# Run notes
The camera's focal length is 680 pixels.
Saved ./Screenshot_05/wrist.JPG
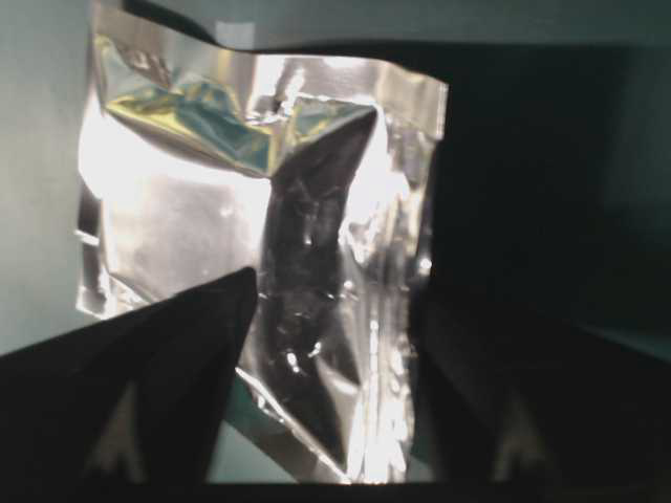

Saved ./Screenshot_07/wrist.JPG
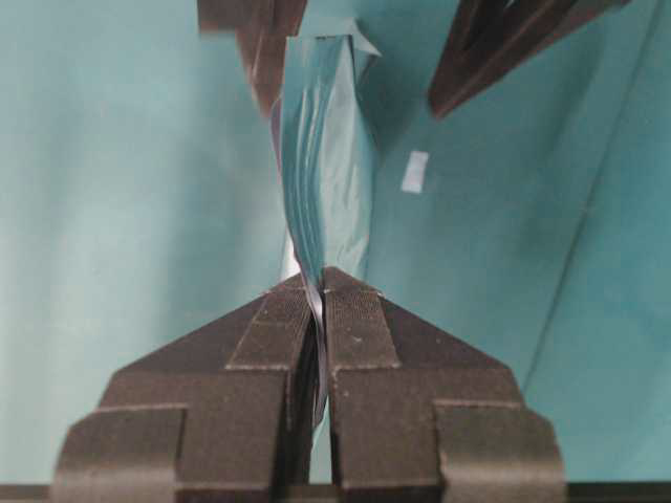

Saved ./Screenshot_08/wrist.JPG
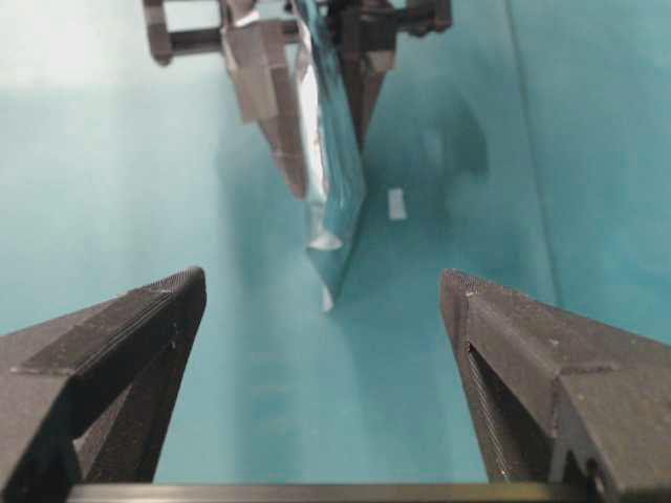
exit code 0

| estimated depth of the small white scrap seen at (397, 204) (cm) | 40.1 |
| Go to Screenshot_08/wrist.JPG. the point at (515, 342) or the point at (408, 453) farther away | point at (408, 453) |
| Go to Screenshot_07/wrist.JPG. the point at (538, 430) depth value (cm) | 7.9 |
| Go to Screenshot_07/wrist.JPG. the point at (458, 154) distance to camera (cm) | 30.1 |
